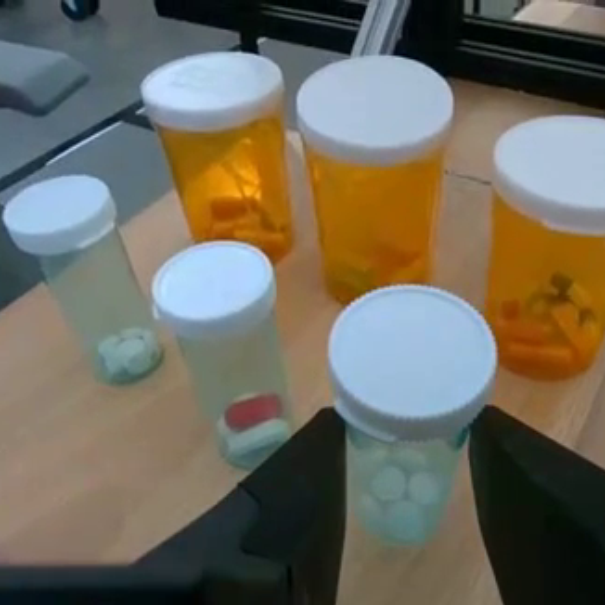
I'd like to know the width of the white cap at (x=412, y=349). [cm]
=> About 2.6 centimeters.
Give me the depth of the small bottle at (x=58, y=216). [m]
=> That's 0.152 meters.
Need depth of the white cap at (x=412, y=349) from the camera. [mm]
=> The depth is 94 millimeters.
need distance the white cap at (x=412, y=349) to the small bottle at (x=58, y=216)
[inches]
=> Just about 4.3 inches.
